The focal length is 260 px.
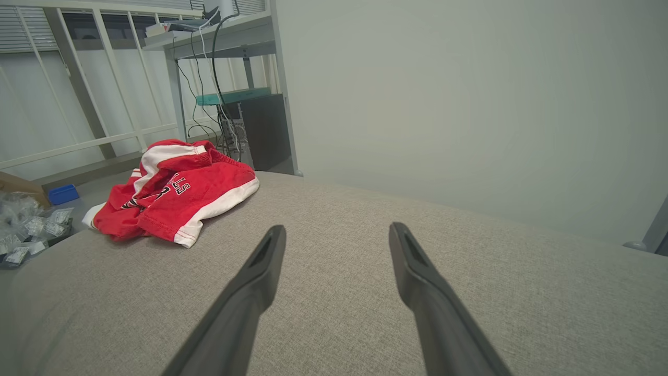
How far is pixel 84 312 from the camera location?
0.272 meters

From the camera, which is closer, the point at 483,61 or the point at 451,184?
the point at 483,61

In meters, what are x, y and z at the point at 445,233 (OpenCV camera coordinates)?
(0.146, 0.031, 0.335)

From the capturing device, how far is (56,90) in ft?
5.962

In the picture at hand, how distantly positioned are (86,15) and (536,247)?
9.961 ft

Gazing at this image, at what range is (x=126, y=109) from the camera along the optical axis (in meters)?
2.158

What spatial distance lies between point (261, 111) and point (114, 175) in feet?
4.737

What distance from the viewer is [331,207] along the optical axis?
42.2 cm

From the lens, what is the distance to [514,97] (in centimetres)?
52.7

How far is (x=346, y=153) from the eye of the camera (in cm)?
83.8

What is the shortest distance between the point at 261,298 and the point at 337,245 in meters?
0.242

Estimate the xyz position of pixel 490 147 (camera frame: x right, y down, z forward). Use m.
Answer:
(0.364, -0.144, 0.591)

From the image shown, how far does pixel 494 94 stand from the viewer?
54.5cm

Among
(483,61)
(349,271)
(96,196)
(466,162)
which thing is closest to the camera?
(349,271)

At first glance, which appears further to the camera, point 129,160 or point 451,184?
point 129,160

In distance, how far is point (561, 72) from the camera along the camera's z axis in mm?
467

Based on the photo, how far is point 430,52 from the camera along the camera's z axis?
581mm

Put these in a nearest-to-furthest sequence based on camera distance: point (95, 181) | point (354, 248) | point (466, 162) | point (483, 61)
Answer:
point (354, 248)
point (483, 61)
point (466, 162)
point (95, 181)

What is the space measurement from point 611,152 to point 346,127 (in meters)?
0.609

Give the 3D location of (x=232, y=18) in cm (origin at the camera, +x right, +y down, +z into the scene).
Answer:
(-40.6, -76.6, 101.2)

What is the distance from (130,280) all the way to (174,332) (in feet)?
0.399

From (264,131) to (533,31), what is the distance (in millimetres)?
1542

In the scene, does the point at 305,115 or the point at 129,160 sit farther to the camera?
the point at 129,160
